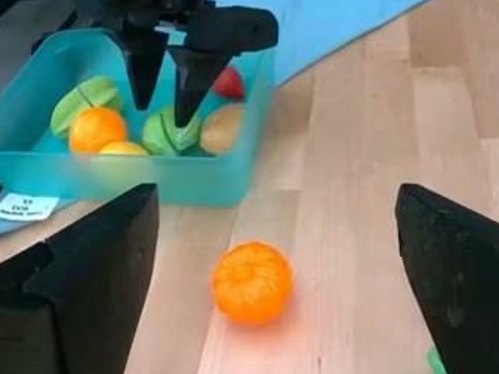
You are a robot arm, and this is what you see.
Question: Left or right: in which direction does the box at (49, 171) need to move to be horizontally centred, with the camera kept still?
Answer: Right.

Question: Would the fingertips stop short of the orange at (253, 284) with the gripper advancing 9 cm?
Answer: Yes.

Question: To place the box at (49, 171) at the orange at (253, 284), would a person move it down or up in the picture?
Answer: Down.

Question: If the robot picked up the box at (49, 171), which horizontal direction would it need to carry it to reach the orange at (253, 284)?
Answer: Right.

